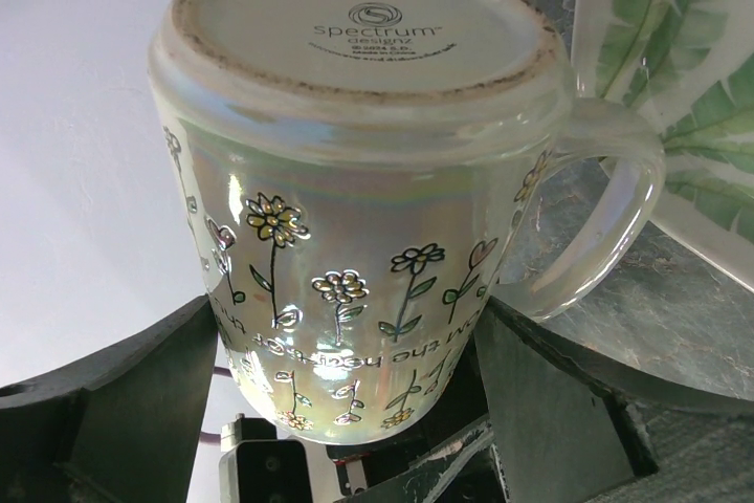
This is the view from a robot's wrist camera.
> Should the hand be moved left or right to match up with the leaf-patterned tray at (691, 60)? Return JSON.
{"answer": "right"}
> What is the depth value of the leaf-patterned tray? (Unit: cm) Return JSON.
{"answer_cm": 11.1}
